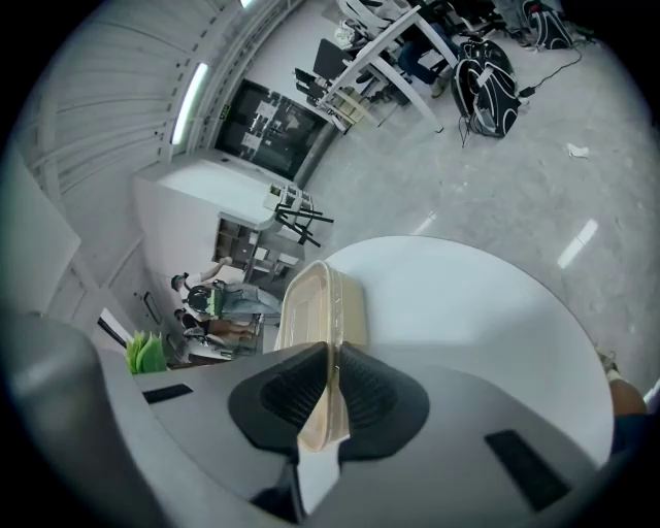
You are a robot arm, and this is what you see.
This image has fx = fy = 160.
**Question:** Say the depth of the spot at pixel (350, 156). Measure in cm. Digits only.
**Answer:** 221.9

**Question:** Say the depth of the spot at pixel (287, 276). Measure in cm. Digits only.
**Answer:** 295.4

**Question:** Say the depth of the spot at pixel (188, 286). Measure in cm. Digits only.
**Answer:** 151.6

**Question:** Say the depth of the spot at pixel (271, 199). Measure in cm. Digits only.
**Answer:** 244.7

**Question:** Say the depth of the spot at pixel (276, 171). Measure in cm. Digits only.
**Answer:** 421.4

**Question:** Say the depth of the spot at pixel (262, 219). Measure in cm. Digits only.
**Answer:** 226.0

